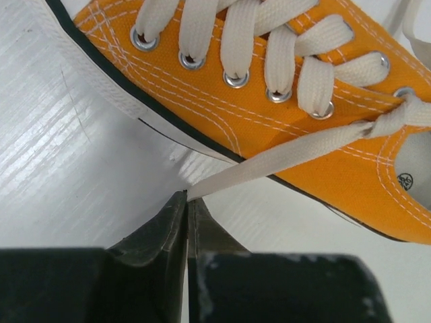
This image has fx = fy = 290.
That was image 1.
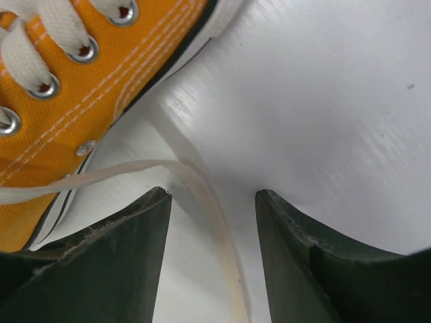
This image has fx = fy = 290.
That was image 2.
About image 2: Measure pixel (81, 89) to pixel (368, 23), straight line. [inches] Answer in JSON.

{"answer_in": 4.3}

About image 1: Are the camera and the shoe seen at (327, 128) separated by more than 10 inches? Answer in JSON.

{"answer": false}

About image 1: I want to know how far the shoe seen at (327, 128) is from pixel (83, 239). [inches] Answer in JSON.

{"answer_in": 4.8}

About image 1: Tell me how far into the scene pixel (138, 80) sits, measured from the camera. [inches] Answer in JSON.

{"answer_in": 4.2}

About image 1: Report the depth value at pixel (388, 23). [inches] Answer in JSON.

{"answer_in": 6.7}

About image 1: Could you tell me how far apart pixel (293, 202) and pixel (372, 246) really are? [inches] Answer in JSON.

{"answer_in": 2.9}

